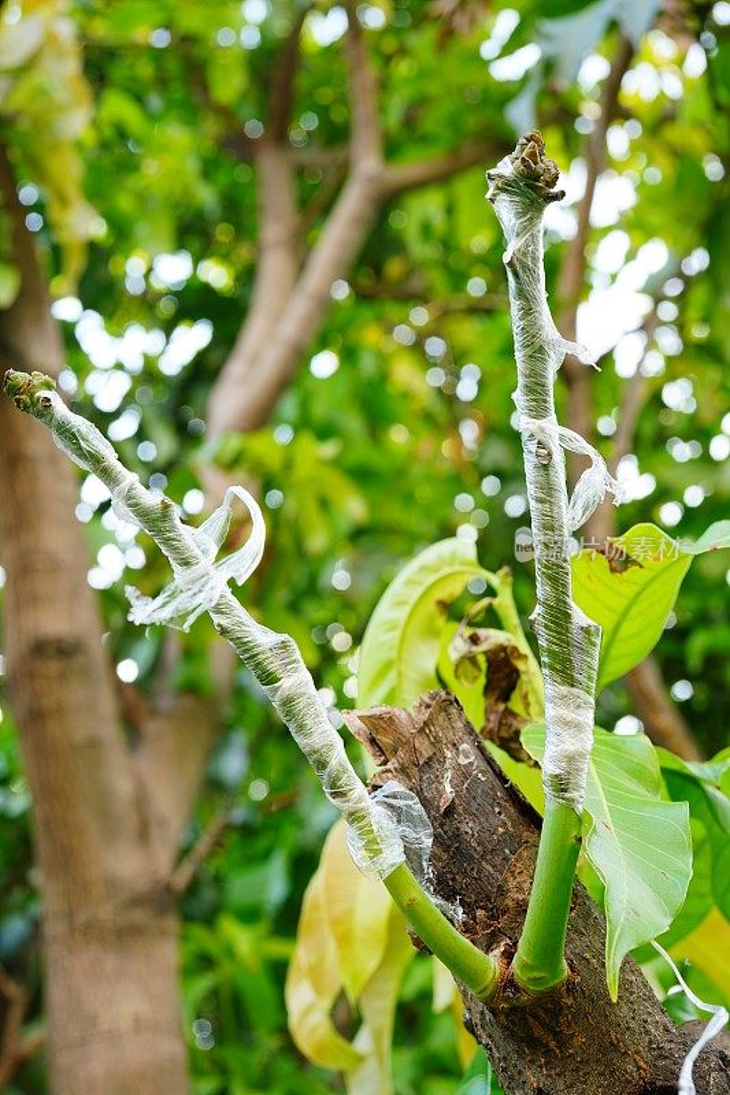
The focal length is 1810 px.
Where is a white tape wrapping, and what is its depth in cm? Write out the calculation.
Location: (549, 474)
Opposite edges: (522, 145), (577, 808)
Span in pixels = √((577 − 522)² + (808 − 145)²) = 665 px
Physical span ≈ 15.4 cm
Distance from the camera = focal length × physical span ÷ span in pixels = 1810 × 15.4 ÷ 665 = 41.9 cm
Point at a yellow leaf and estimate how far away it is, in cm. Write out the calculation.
Location: (315, 987)
Opposite edges: (315, 873), (323, 1066)
Span in pixels = √((323 − 315)² + (1066 − 873)²) = 193 px
Physical span ≈ 6.9 cm
Distance from the camera = focal length × physical span ÷ span in pixels = 1810 × 6.9 ÷ 193 = 64.7 cm
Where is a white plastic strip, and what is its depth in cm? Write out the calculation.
Location: (203, 572)
Opposite edges: (147, 623), (259, 508)
Span in pixels = √((259 − 147)² + (623 − 508)²) = 161 px
Physical span ≈ 3.9 cm
Distance from the camera = focal length × physical span ÷ span in pixels = 1810 × 3.9 ÷ 161 = 43.8 cm
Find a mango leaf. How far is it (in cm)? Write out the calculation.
Location: (632, 842)
Opposite edges: (604, 730), (615, 998)
Span in pixels = √((615 − 604)² + (998 − 730)²) = 268 px
Physical span ≈ 6.7 cm
Distance from the camera = focal length × physical span ÷ span in pixels = 1810 × 6.7 ÷ 268 = 45.2 cm
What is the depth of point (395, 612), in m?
0.606
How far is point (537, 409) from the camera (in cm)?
41.8
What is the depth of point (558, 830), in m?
0.417
